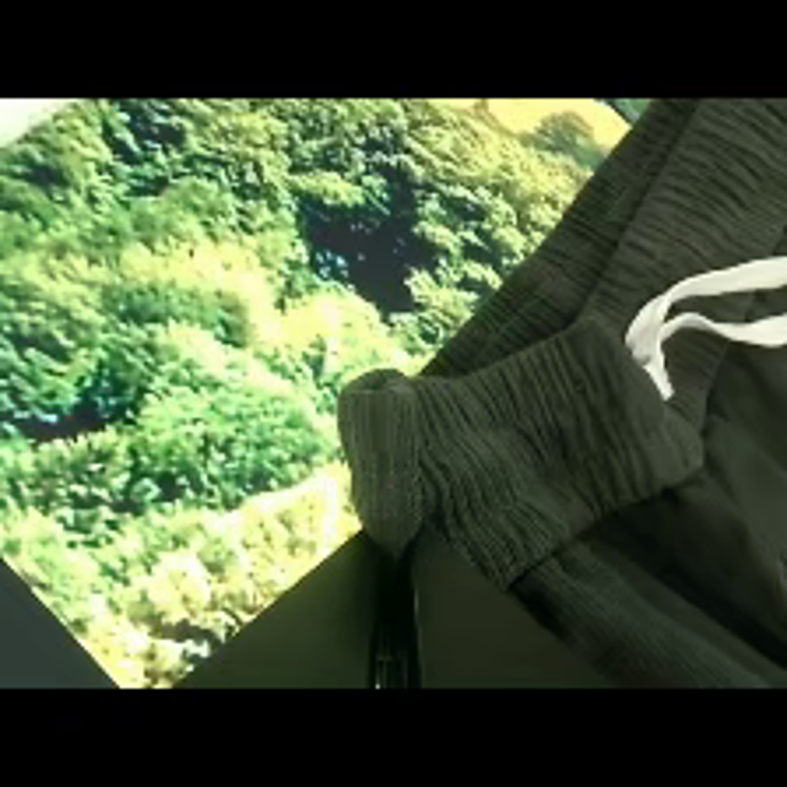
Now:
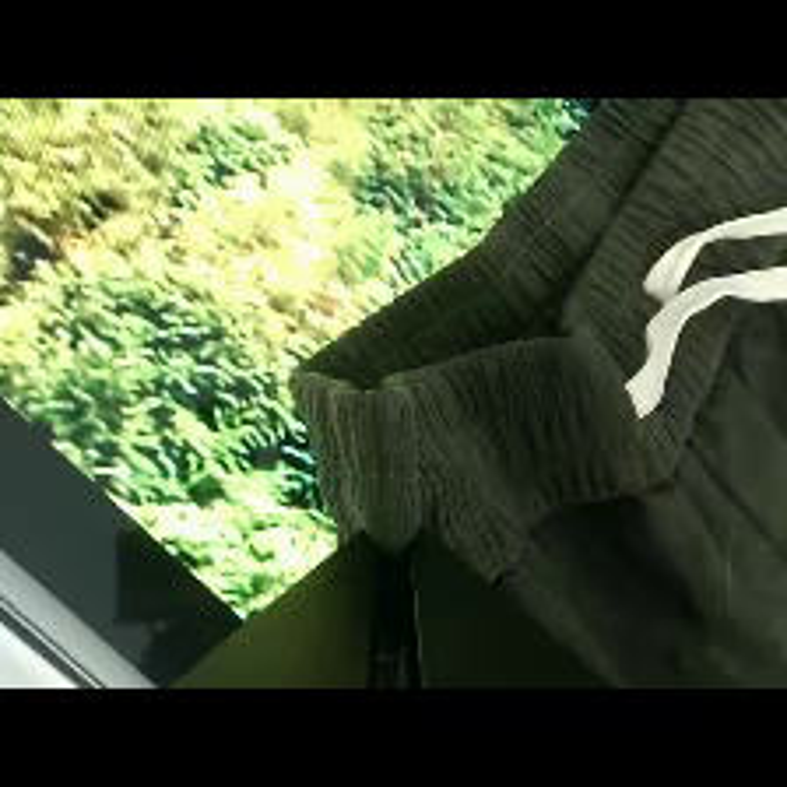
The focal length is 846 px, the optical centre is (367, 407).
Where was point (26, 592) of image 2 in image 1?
out of view
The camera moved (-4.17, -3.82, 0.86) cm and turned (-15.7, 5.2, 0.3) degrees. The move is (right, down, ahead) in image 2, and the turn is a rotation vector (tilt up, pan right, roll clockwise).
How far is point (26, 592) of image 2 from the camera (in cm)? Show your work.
In image 1: out of view, so can't triangulate
Depth ≈ 25.1 cm
